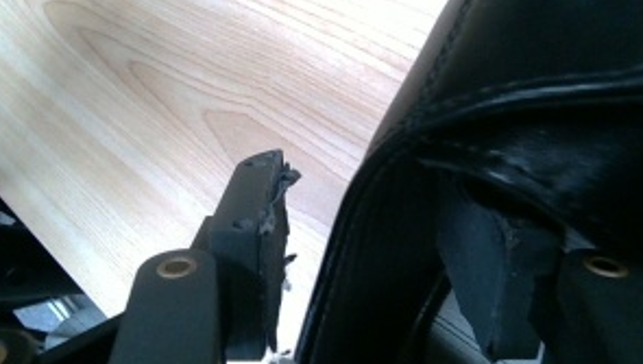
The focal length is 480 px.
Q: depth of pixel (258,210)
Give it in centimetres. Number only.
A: 8.1
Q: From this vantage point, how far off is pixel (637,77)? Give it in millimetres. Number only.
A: 63
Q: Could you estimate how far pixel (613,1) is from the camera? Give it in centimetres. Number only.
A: 6.8
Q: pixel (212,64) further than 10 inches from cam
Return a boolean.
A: False
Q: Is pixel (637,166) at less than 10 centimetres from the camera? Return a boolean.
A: True
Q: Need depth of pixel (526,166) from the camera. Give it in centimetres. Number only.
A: 7.5
